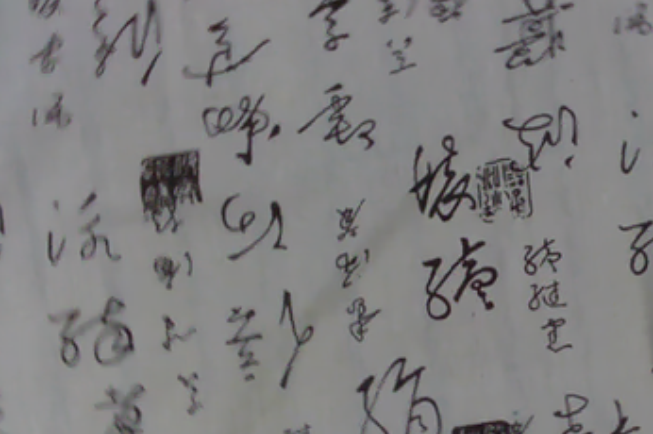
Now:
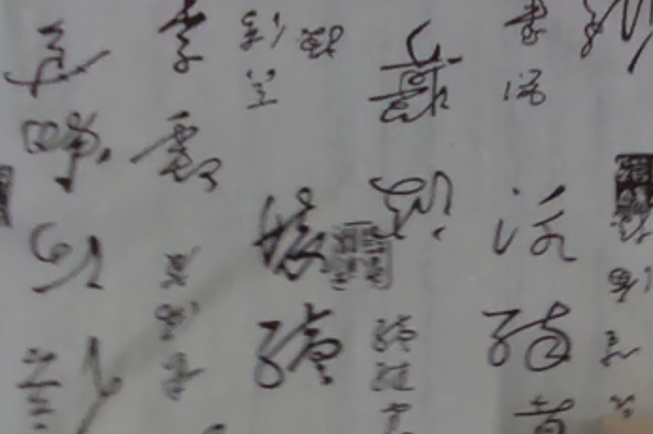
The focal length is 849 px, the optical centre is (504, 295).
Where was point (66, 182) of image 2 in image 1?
[246, 156]
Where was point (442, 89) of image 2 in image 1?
[558, 33]
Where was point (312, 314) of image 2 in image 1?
[468, 247]
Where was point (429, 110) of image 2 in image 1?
[548, 52]
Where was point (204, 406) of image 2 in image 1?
[387, 343]
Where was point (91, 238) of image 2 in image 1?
[273, 204]
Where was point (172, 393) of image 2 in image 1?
[357, 334]
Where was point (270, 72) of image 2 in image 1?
[407, 40]
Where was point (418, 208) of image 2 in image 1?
[548, 141]
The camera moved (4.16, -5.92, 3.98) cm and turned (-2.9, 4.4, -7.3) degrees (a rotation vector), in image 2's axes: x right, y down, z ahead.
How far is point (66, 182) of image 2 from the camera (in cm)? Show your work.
Same point in image 1: (246, 156)
Lens distortion: small
Without the rotation = (246, 156) rotated by (2.9, -4.4, 7.3) degrees = (193, 70)
Parallax in x = 193 − 66 = 127 px
Pixels from centre = 193 − 504 = -311 px
Depth = (focal length × move right − pixels from centre × move ahead) ÷ parallax = (849 × 4.16 − (-311) × 3.98) ÷ 127 = (3531.84 − (-1237.78)) ÷ 127 = 4769.62 ÷ 127 = 37.6 cm
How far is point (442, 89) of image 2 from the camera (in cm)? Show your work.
Same point in image 1: (558, 33)
Lens distortion: small
Without the rotation = (558, 33) rotated by (2.9, -4.4, 7.3) degrees = (529, -9)
Parallax in y = -9 − 89 = -98 px
Pixels from centre = -9 − 295 = -304 px
Depth = (focal length × move down − pixels from centre × move ahead) ÷ parallax = (849 × (-5.92) − (-304) × 3.98) ÷ (-98) = (-5026.08 − (-1209.92)) ÷ (-98) = -3816.16 ÷ (-98) = 38.9 cm
